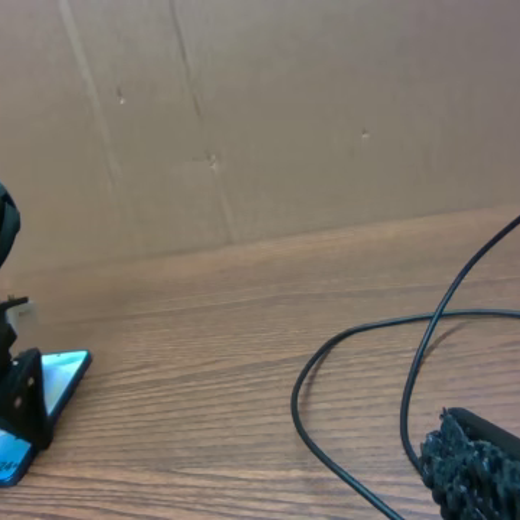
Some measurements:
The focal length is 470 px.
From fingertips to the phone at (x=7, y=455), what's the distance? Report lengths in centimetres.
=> 34.7 centimetres
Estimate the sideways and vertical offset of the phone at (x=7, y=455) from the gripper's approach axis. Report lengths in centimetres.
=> left 16.5 centimetres, down 22.9 centimetres
